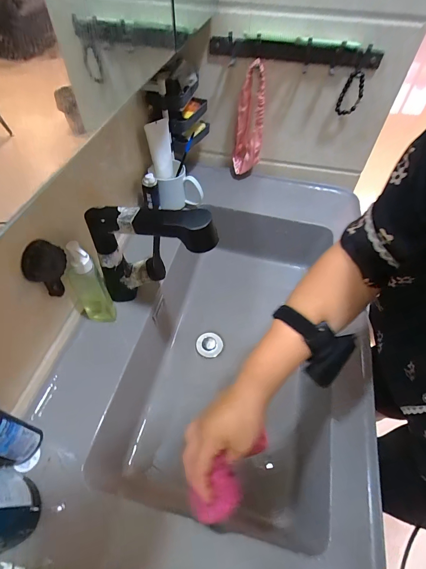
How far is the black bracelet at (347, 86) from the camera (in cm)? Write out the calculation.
Opposite edges: (363, 71), (340, 116)
Physical size: about 10.1 cm
Size in pixels = sqrt((363 - 340)^2 + (116 - 71)^2) = 51 px
Focal length: about 300 px
Distance from the camera = focal length * physical size / size in pixels = 300 * 10.1 / 51 = 59.4 cm
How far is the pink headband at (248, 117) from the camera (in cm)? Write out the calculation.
Opposite edges: (257, 58), (244, 174)
Physical size: about 26.5 cm
Size in pixels = sqrt((257 - 244)^2 + (174 - 58)^2) = 117 px
Distance from the camera = focal length * physical size / size in pixels = 300 * 26.5 / 117 = 67.9 cm
